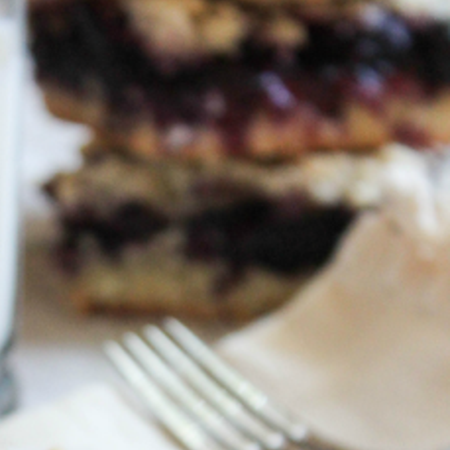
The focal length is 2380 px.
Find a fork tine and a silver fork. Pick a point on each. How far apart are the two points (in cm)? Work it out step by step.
Fork tine: at (236, 382), depth ≈ 40.0 cm
Silver fork: at (244, 419), depth ≈ 39.0 cm
Gap across the image ≈ 0.7 cm
Depth gap = 40.0 − 39.0 = 1.0 cm
Total distance = √(gap across the image² + depth gap²) = √(0.7² + 1.0²) = 1.2 cm
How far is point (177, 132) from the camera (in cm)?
44.4
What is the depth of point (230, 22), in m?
0.436
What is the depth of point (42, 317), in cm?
47.2
